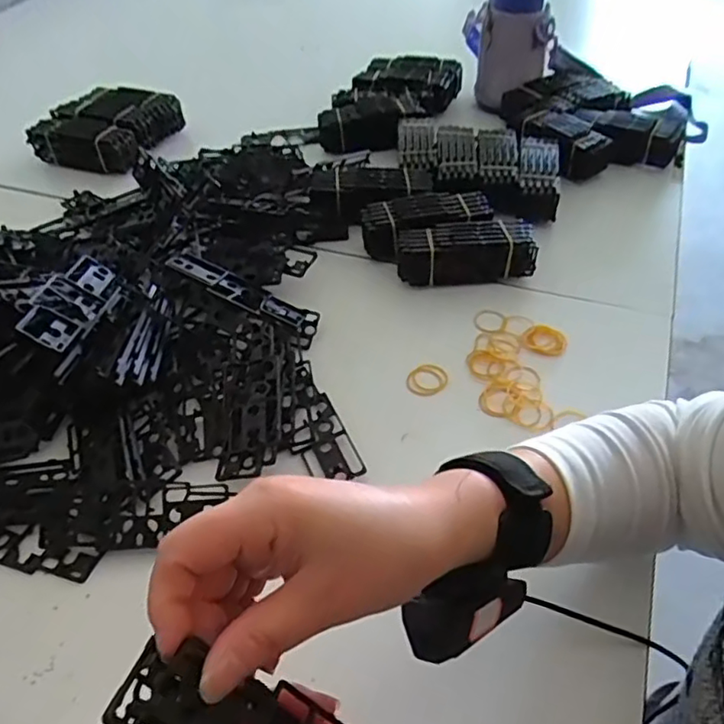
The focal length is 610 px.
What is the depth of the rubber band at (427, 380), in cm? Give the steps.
Endpoints: (406, 380), (448, 380)
True size: about 3.5 cm
Apparent size = 448 - 406 = 42 px
Distance = focal length * true size / apparent size = 610 * 3.5 / 42 = 50.8 cm
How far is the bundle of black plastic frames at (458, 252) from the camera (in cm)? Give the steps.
Endpoints: (396, 263), (537, 246)
True size: about 13.6 cm
Apparent size = sqrt((537 - 396)^2 + (263 - 246)^2) = 142 px
Distance = focal length * true size / apparent size = 610 * 13.6 / 142 = 58.4 cm
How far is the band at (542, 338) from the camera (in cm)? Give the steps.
Endpoints: (522, 334), (566, 348)
True size: about 4.0 cm
Apparent size = sqrt((566 - 522)^2 + (348 - 334)^2) = 46 px
Distance = focal length * true size / apparent size = 610 * 4.0 / 46 = 53.0 cm
